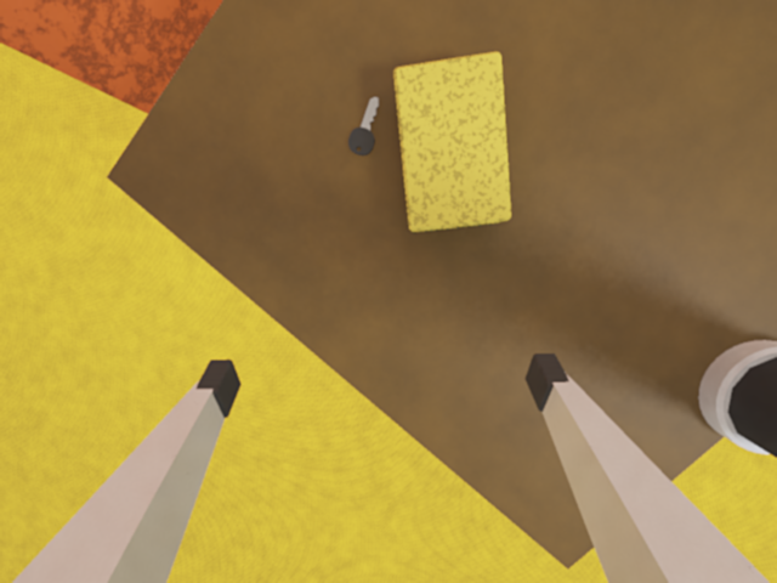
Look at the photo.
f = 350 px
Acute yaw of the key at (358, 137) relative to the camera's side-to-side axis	69 degrees
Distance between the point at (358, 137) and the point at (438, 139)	7.3 centimetres
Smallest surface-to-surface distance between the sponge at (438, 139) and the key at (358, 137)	1.5 centimetres
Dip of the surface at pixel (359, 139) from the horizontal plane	0 degrees
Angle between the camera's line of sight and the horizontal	81 degrees
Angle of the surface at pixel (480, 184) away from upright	90 degrees
